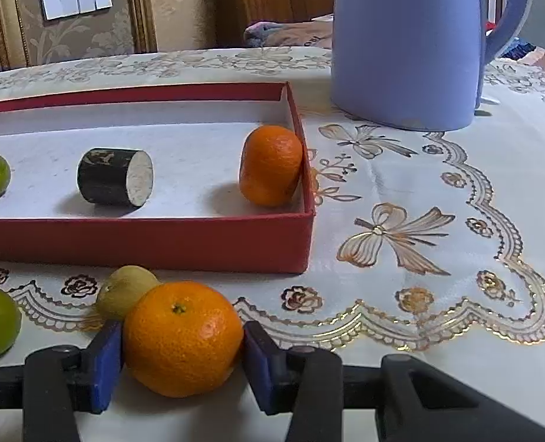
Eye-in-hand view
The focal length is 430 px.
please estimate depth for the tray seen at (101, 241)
The tray seen at (101, 241) sits about 19.6 centimetres away.
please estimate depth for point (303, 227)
Point (303, 227) sits about 19.4 centimetres away.
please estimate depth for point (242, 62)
Point (242, 62) sits about 55.5 centimetres away.
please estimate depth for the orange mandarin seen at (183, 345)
The orange mandarin seen at (183, 345) sits about 12.1 centimetres away.
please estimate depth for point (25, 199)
Point (25, 199) sits about 26.4 centimetres away.
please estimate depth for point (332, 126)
Point (332, 126) sits about 36.4 centimetres away.
